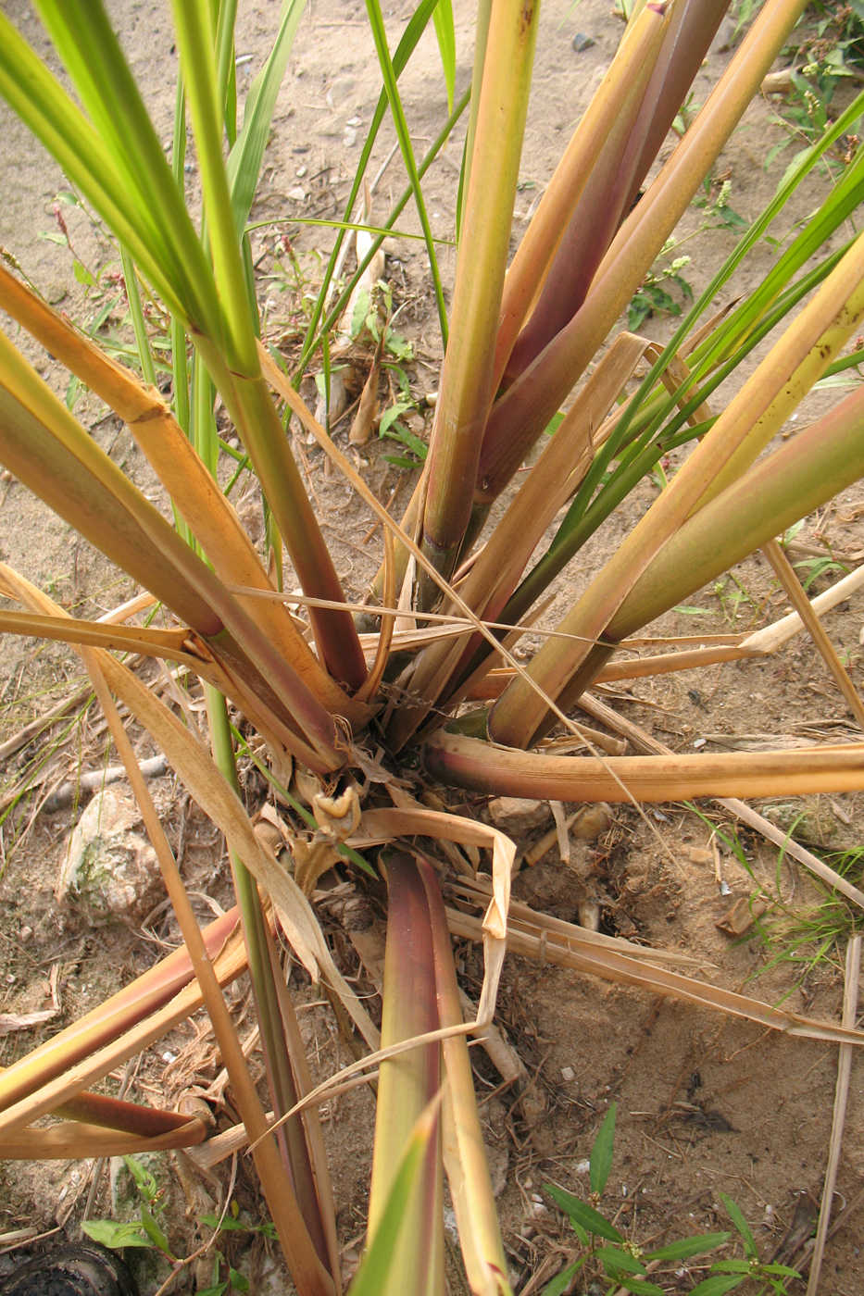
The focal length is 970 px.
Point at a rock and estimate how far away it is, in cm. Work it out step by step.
Pixel: (109, 864)
Edges: (106, 788), (112, 919)
Apparent size = sqrt((112 - 106)**2 + (919 - 788)**2) = 131 px
Physical size ~ 8.0 cm
Depth = focal length * physical size / apparent size = 970 * 8.0 / 131 = 59.2 cm
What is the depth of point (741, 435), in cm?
37.8
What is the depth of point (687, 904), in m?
0.562
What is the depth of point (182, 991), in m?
0.470
